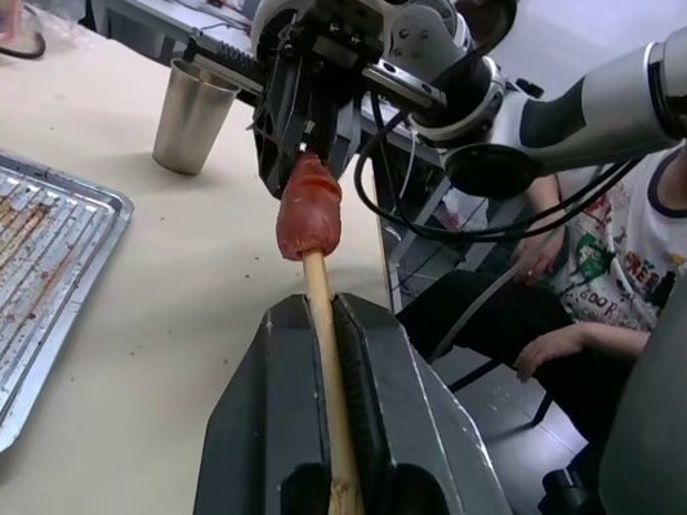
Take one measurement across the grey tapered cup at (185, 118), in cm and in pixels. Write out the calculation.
True size ≈ 4.9 cm
Edges: (163, 109), (218, 131)
Size in pixels = √((218 − 163)² + (131 − 109)²) = 59 px
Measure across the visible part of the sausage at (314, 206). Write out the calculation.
True size ≈ 1.6 cm
Edges: (280, 206), (341, 207)
Size in pixels = √((341 − 280)² + (207 − 206)²) = 61 px
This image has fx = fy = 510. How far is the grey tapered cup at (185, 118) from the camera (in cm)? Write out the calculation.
Depth = focal length × true size / size in pixels = 510 × 4.9 / 59 = 42.4 cm
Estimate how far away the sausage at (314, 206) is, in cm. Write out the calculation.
Depth = focal length × true size / size in pixels = 510 × 1.6 / 61 = 13.4 cm
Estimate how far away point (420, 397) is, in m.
0.067
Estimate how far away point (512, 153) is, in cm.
35.8
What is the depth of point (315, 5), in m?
0.197
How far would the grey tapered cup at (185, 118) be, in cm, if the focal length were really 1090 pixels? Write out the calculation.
Depth = focal length × true size / size in pixels = 1090 × 4.9 / 59 = 90.5 cm
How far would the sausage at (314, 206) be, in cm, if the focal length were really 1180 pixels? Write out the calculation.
Depth = focal length × true size / size in pixels = 1180 × 1.6 / 61 = 31.0 cm
